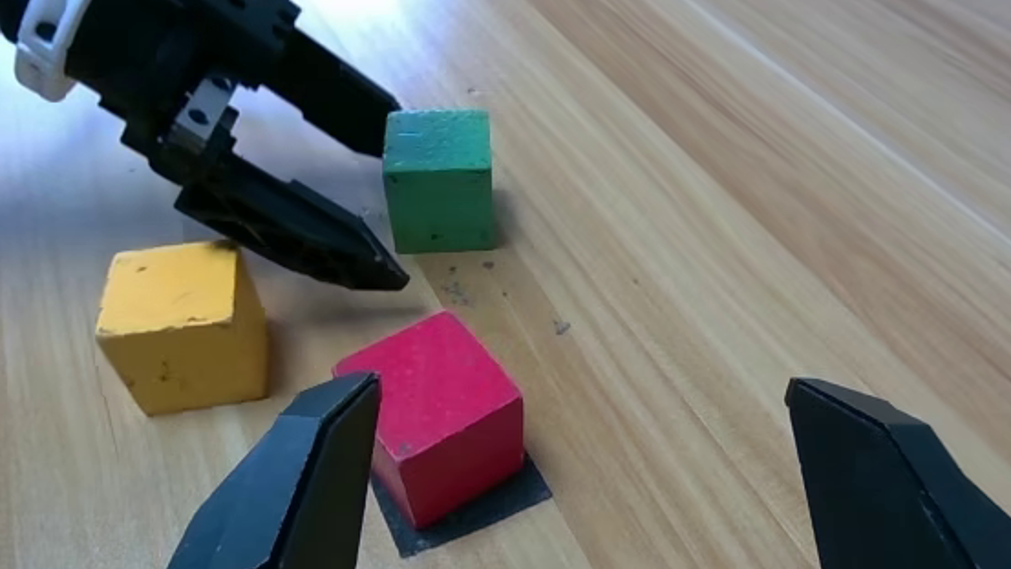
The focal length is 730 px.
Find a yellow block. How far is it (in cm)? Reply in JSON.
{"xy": [181, 319], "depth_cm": 22.2}
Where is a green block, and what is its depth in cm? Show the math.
Pixel: (437, 165)
Endpoints: (434, 111), (441, 251)
Apparent size = sqrt((441 - 434)^2 + (251 - 111)^2) = 140 px
True size: about 5.7 cm
Depth = focal length * true size / apparent size = 730 * 5.7 / 140 = 29.7 cm
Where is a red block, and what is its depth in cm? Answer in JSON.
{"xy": [450, 410], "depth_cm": 20.1}
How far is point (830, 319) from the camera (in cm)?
27.0
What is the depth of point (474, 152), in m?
0.278
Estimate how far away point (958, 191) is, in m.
0.318
